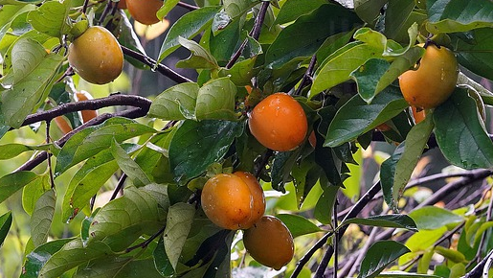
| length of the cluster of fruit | 4.5 inches. |
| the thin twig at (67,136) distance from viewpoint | 51.1 inches. |
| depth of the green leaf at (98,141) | 45.4 inches. |
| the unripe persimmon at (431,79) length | 2.4 inches. |
